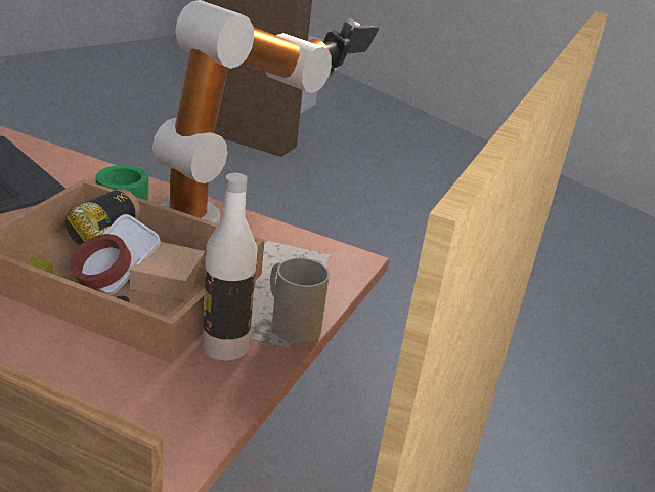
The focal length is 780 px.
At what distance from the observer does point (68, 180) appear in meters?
1.679

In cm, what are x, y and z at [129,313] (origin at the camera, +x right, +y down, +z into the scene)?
(-30.4, 10.3, 120.2)

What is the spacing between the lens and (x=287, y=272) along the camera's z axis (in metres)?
1.306

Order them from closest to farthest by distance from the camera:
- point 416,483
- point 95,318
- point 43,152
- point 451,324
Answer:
point 451,324 < point 416,483 < point 95,318 < point 43,152

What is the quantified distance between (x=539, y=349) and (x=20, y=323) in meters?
1.986

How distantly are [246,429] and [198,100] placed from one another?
0.621 meters

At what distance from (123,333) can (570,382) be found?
184.0 centimetres

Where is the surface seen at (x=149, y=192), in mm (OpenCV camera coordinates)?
(-381, -115, 1679)

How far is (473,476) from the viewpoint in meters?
2.221

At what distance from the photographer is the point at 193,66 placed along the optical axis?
140.9 centimetres

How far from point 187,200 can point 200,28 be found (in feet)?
1.064

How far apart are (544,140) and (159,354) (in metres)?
0.658

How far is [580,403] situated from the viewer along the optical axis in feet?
8.373

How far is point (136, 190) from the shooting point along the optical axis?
1.595 meters

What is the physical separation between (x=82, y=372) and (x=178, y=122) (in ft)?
1.671

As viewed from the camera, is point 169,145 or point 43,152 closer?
point 169,145

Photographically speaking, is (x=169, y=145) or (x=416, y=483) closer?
(x=416, y=483)

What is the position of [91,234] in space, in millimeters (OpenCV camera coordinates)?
(-412, -21, 1370)

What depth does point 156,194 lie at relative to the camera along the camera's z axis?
1675 mm

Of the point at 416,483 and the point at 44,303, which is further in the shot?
the point at 44,303

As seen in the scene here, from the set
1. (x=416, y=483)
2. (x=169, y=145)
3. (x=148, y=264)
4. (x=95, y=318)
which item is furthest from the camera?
(x=169, y=145)

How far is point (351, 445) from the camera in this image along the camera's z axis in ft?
7.438

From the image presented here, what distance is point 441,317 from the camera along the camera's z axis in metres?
0.638
